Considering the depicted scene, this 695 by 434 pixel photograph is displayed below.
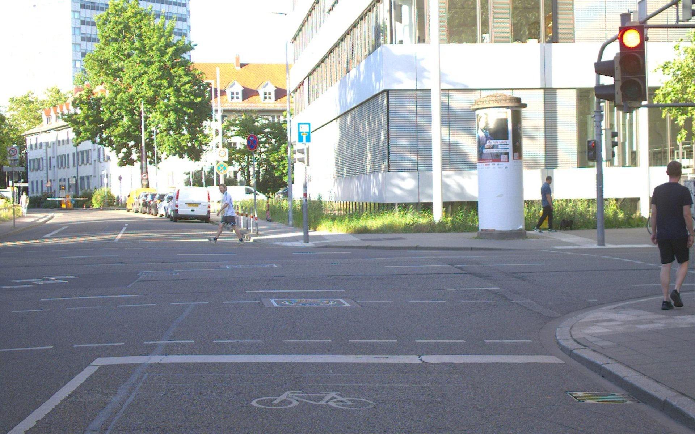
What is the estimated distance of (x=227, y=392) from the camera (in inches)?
380

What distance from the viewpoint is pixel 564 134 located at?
157ft

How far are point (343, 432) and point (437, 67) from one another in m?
39.7

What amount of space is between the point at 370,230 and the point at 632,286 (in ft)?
72.2

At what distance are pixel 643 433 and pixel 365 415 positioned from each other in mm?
1905

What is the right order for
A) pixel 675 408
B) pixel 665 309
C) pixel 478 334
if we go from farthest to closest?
pixel 665 309 > pixel 478 334 > pixel 675 408

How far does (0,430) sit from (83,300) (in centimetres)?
971

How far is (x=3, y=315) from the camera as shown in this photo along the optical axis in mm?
16272

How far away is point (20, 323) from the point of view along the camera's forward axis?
1528cm

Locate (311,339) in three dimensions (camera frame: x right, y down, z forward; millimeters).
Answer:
(-348, 1317, 12937)

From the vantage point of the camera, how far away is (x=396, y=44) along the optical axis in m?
46.9

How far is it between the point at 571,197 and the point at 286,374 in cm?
3832

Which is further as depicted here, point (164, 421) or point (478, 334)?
point (478, 334)

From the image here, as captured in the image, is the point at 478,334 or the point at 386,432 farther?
the point at 478,334

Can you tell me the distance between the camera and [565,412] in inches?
353

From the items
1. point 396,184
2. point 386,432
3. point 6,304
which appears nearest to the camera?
point 386,432

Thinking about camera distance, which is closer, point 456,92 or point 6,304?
point 6,304

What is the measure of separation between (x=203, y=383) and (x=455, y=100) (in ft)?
125

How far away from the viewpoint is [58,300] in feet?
59.1

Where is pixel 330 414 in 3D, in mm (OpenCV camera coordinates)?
(-102, 1407, 8697)

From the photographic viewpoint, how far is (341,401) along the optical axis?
9.24 metres

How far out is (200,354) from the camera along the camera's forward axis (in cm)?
1172

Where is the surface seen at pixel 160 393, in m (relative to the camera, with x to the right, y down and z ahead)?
(-1.43, 1.39, 9.60)
